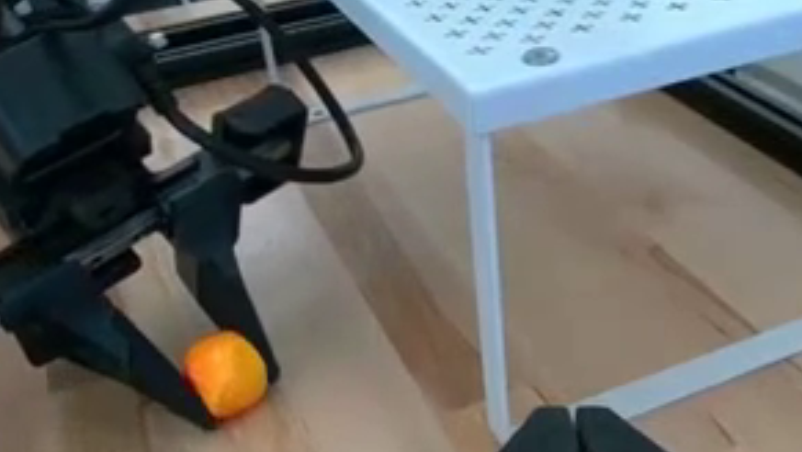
Is a finger opening of 4 cm wide enough for the small round orange fruit seen at 227,367? Answer in JSON.
=> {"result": true}
Horizontally speaking, does the small round orange fruit seen at 227,367 need to move left or right to be in the middle of the image? Answer in JSON.
=> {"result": "right"}
